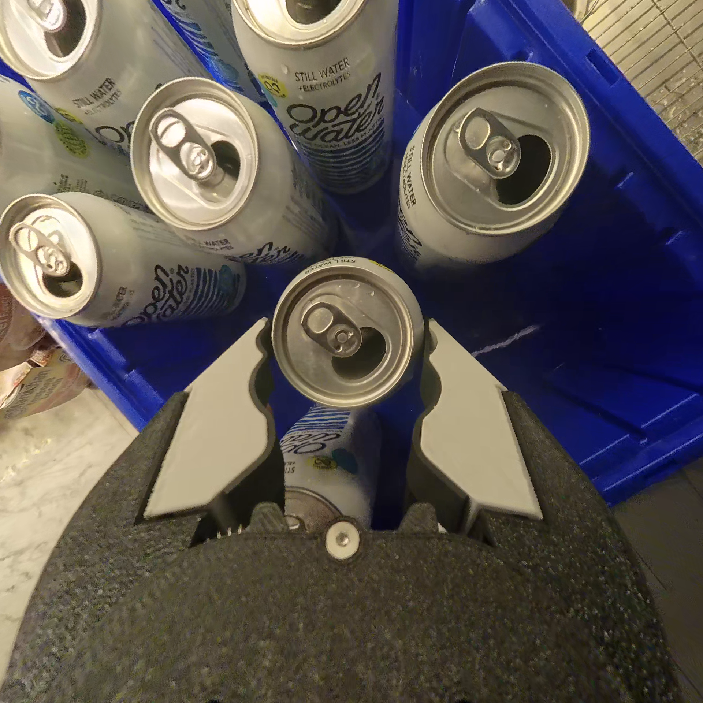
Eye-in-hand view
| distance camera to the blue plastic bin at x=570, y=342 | 22cm |
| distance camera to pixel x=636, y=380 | 16cm |
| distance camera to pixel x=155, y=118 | 11cm |
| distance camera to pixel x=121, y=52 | 12cm |
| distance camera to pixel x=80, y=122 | 14cm |
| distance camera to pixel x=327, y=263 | 12cm |
